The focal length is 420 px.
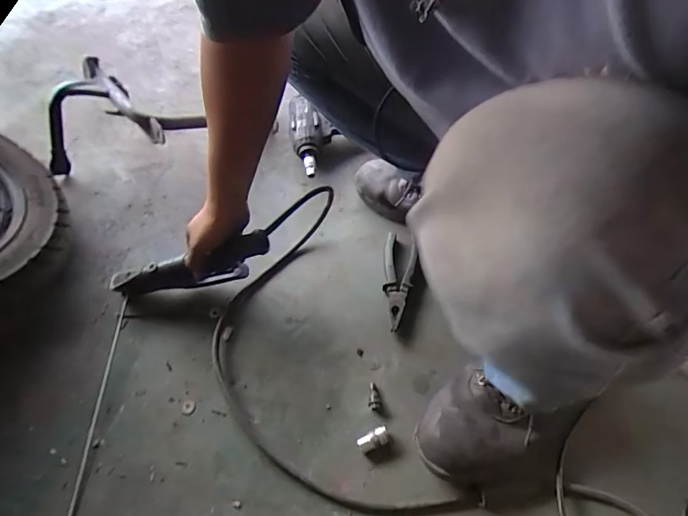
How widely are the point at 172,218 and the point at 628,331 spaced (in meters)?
0.737

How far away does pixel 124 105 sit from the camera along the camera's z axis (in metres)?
0.738

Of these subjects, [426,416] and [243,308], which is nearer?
[426,416]

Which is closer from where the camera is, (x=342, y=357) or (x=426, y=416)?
(x=426, y=416)

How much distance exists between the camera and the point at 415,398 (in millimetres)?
563

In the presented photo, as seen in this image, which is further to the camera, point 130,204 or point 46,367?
point 130,204

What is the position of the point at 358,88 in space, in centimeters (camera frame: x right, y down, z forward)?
(1.8, -20.5, 51.5)

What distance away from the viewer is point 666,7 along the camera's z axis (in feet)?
0.543

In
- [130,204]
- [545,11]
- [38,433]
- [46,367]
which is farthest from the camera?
[130,204]

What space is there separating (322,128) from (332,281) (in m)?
0.314

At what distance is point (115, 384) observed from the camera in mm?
583

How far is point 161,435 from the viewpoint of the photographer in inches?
21.57

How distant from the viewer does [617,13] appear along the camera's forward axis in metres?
0.175

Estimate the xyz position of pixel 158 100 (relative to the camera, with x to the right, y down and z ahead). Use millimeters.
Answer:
(-421, -358, 963)

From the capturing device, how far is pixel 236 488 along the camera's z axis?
51.5 cm

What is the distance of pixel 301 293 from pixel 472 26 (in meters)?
0.493

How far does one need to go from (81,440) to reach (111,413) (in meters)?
0.053

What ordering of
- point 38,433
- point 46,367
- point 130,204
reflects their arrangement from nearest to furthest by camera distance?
point 38,433, point 46,367, point 130,204

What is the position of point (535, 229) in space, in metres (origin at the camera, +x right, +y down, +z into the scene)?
(0.073, -0.011, 0.162)

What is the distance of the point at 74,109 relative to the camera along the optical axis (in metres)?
0.933

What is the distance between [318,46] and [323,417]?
1.512 feet

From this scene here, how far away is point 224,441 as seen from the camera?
545 millimetres

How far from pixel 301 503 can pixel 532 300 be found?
447mm
